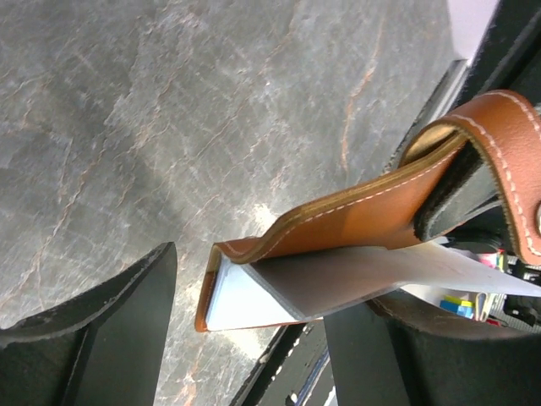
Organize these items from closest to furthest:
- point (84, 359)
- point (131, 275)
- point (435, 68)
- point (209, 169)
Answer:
point (84, 359), point (131, 275), point (209, 169), point (435, 68)

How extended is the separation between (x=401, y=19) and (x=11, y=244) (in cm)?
46.6

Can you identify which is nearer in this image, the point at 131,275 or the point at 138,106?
the point at 131,275

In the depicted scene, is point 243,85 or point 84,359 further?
point 243,85

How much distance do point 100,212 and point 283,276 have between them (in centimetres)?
16.2

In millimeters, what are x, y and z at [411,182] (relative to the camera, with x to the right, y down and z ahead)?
(35, -5, 94)

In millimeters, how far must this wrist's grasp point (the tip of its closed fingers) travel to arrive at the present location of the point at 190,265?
130

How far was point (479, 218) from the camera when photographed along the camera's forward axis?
407mm

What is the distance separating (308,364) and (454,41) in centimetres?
52.9

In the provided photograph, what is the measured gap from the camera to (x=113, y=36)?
0.204 m

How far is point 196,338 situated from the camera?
0.921 ft

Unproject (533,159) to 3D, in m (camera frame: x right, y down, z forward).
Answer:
(0.058, -0.010, 0.084)

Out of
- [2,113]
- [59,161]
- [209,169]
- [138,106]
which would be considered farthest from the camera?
[209,169]

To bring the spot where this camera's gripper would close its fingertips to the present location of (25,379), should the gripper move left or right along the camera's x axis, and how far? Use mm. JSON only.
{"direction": "left", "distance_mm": 25}

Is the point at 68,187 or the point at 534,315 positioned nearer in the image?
the point at 68,187

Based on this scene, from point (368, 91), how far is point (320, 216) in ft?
1.207

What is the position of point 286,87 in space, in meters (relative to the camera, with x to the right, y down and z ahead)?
(0.013, -0.099, 0.315)

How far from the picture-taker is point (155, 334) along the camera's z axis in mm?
112

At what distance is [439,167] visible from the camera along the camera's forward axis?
0.098m

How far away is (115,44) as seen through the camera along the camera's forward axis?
205mm

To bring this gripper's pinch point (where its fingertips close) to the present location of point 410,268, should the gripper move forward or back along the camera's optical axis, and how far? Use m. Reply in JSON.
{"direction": "back", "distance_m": 0.041}

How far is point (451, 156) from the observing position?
9.7 centimetres

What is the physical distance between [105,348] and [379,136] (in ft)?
1.388

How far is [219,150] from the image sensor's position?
0.272 meters

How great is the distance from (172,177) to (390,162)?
0.324 m

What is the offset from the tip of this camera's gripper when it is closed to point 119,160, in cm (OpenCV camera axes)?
(-8.1, -4.5, 6.7)

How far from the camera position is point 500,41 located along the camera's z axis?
108mm
